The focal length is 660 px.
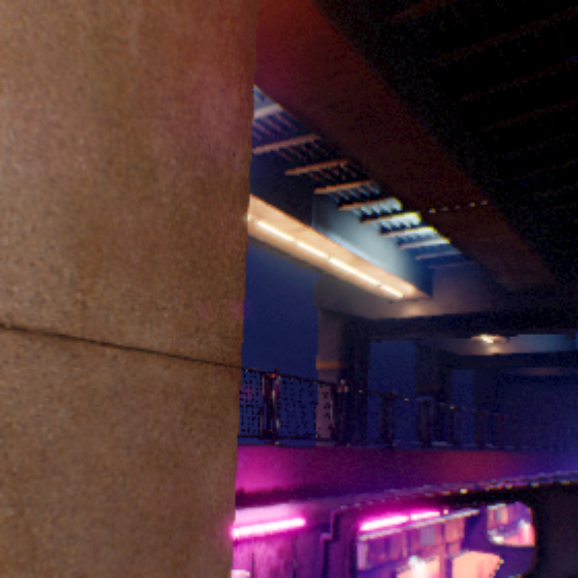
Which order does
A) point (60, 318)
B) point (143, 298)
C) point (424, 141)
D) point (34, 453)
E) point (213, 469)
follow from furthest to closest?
point (424, 141), point (213, 469), point (143, 298), point (60, 318), point (34, 453)

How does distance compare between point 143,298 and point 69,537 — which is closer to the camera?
point 69,537

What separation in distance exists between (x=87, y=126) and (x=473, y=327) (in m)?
30.7

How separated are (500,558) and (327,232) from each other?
454 inches

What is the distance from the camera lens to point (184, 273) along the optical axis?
2009 mm

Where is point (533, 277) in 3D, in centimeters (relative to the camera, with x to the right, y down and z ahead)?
(945, -28, 2674)

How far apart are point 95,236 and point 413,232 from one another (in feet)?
80.2

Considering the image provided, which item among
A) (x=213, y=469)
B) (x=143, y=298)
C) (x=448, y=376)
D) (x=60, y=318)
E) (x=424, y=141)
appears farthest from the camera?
(x=448, y=376)

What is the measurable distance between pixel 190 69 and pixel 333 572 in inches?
356

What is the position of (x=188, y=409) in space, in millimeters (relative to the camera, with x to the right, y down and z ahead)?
(-309, 374, 1964)

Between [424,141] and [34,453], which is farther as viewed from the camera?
[424,141]

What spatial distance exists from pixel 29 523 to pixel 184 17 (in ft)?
5.12

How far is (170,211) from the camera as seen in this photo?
6.50ft

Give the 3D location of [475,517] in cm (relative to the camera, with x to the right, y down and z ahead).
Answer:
(440, 548, 1557)

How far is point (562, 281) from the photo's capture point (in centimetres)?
2812

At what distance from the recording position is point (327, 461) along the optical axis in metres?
11.5

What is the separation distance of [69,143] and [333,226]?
21350 mm

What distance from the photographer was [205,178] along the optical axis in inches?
84.4

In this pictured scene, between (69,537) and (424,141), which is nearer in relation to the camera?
(69,537)

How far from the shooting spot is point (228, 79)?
2304 millimetres

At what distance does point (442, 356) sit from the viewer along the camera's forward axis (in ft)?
150

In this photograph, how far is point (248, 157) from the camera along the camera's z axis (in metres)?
2.37

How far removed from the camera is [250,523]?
9.01 metres
